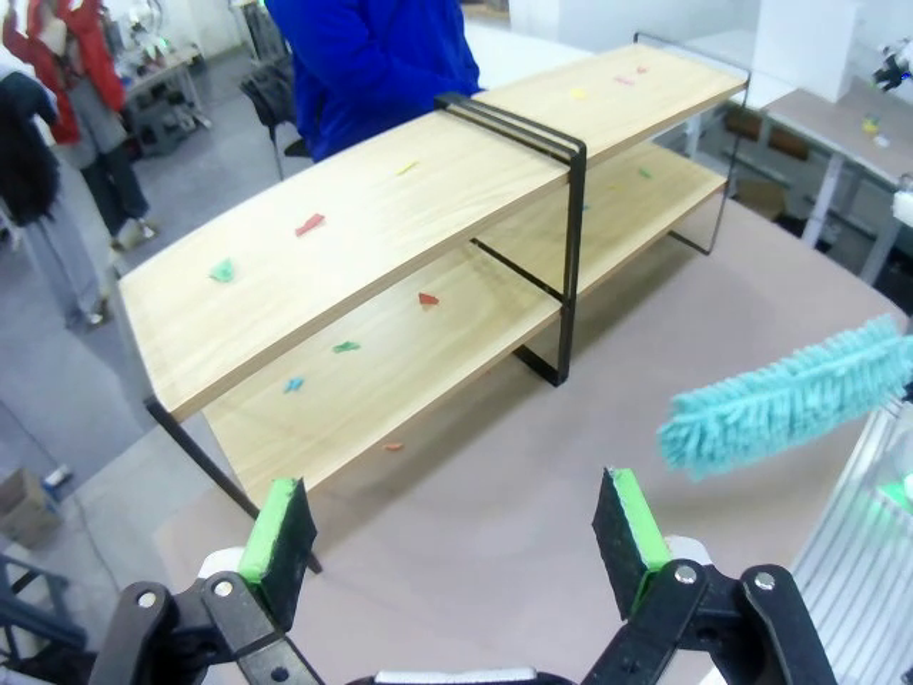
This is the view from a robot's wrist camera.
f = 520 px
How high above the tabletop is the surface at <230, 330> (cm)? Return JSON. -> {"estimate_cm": 34.0}
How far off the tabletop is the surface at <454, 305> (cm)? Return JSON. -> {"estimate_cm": 16.0}
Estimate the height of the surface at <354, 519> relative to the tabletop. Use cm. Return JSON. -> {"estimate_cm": 0.0}
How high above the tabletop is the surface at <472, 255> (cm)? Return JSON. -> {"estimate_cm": 15.9}
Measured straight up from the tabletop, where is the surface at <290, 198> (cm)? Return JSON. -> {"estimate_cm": 34.2}
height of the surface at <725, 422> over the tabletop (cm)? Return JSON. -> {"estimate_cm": 18.5}
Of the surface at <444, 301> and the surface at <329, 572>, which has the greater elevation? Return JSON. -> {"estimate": "surface at <444, 301>"}
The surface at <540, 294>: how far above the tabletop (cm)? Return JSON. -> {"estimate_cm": 16.0}
